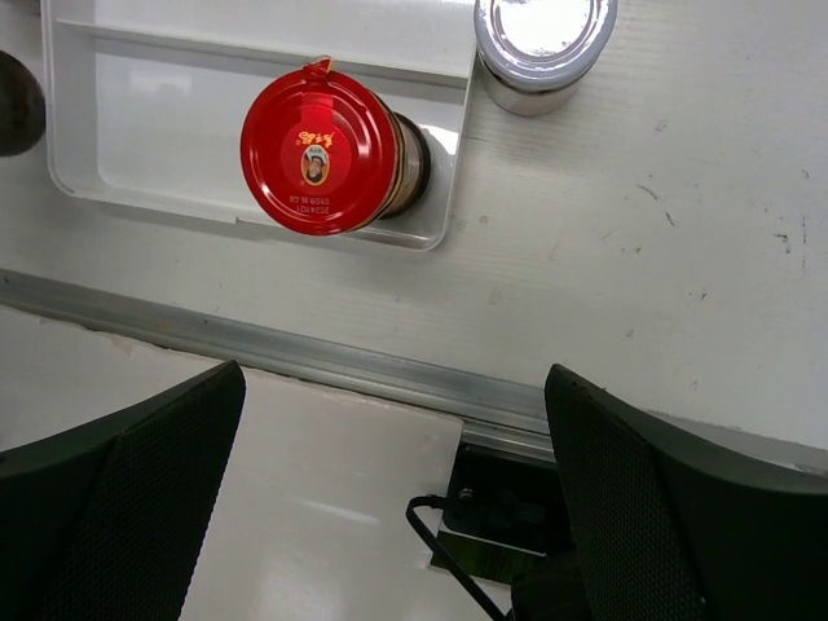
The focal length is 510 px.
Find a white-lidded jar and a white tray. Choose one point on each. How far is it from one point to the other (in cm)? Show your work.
White-lidded jar: pixel (538, 45), depth ≈ 22.2 cm
White tray: pixel (153, 83), depth ≈ 34.5 cm
Difference across the image ≈ 23.8 cm
Depth difference = 34.5 − 22.2 = 12.3 cm
Total distance = √(difference across the image² + depth difference²) = √(23.8² + 12.3²) = 26.8 cm
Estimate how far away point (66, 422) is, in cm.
42.8
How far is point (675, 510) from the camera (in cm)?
7.4
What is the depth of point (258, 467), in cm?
40.5
